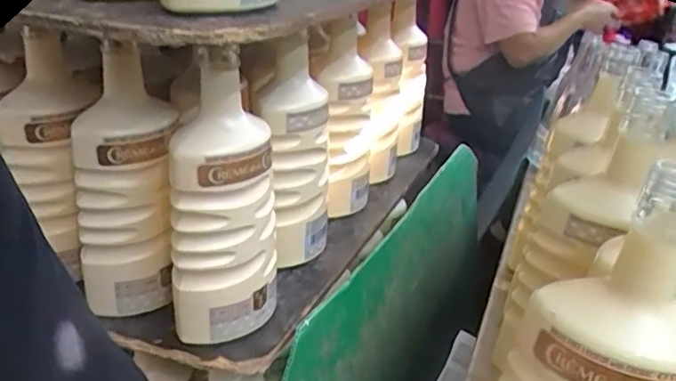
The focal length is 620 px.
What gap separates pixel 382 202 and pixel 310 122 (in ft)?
0.726

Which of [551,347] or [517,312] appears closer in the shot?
[551,347]

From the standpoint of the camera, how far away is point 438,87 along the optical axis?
4.584ft

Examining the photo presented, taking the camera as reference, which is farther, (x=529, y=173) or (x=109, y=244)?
(x=529, y=173)

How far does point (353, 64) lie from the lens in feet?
2.024

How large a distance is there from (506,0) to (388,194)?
35.9 centimetres

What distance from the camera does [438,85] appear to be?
4.559 feet

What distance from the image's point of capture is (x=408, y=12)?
28.64 inches

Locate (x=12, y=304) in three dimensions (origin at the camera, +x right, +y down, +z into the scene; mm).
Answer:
(-120, 42, 226)

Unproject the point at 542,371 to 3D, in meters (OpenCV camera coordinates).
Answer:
(0.108, 0.095, 0.325)

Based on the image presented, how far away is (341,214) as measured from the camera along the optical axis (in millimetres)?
691

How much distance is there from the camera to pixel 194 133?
43.8 cm

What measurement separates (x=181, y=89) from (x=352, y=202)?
23.2 centimetres

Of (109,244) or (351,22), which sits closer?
(109,244)

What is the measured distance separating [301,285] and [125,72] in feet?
0.855

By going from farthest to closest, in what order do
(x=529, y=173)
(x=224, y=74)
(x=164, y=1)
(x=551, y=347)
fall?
(x=529, y=173), (x=224, y=74), (x=164, y=1), (x=551, y=347)

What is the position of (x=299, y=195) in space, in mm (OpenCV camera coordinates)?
(-36, 5, 569)

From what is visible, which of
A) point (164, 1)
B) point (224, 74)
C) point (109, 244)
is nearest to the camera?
point (164, 1)

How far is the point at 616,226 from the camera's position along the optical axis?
403 millimetres

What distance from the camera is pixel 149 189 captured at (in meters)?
0.482

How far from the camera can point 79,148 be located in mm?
468

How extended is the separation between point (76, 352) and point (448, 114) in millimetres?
1185

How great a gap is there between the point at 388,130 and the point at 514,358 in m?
0.423
